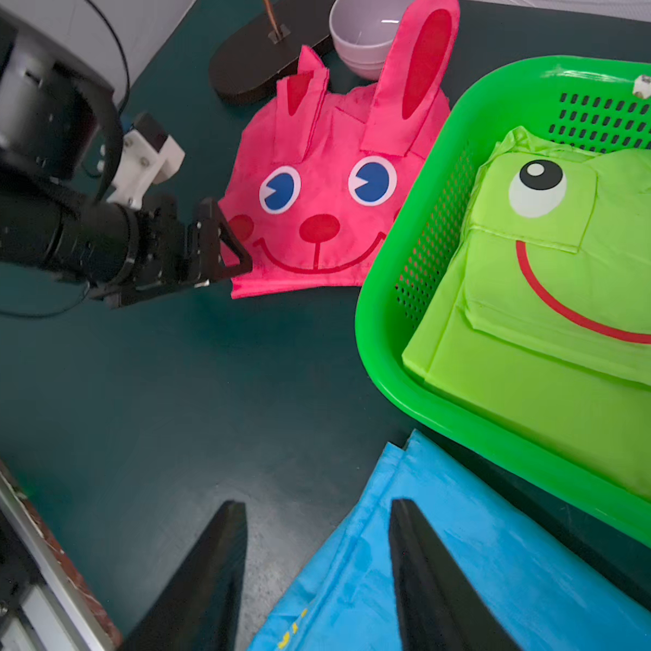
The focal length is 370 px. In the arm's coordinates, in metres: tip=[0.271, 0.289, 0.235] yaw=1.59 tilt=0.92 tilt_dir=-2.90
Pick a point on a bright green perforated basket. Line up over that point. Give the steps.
Bright green perforated basket: at (395, 350)
Where the gripper would land: (385, 510)
Gap right in the image ~ 0.021 m
Gap up in the image ~ 0.098 m
Image right, in the arm's axes = (cos(yaw), sin(yaw)) = (cos(1.59), sin(1.59)) = (-0.019, 1.000)
Image up, in the arm's axes = (-sin(yaw), cos(yaw)) = (-1.000, -0.019)
Move = gap right * image right + gap up * image up = 0.021 * (-0.019, 1.000) + 0.098 * (-1.000, -0.019) = (-0.098, 0.019) m
Target = tip + move = (0.271, 0.289) + (-0.098, 0.019) = (0.173, 0.308) m
Distance to move = sqrt((-0.098)**2 + 0.019**2) = 0.100 m
Lined up to begin with (within 0.02 m)? 0.100 >= 0.02, so no
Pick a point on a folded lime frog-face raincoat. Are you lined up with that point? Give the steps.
Folded lime frog-face raincoat: at (621, 281)
Where the gripper would land: (385, 510)
Gap right in the image ~ 0.170 m
Gap up in the image ~ 0.132 m
Image right, in the arm's axes = (cos(yaw), sin(yaw)) = (cos(1.59), sin(1.59)) = (-0.019, 1.000)
Image up, in the arm's axes = (-sin(yaw), cos(yaw)) = (-1.000, -0.019)
Move = gap right * image right + gap up * image up = 0.170 * (-0.019, 1.000) + 0.132 * (-1.000, -0.019) = (-0.135, 0.167) m
Target = tip + move = (0.271, 0.289) + (-0.135, 0.167) = (0.136, 0.456) m
Distance to move = sqrt((-0.135)**2 + 0.167**2) = 0.215 m
Lined up (within 0.02 m)? 0.215 >= 0.02, so no
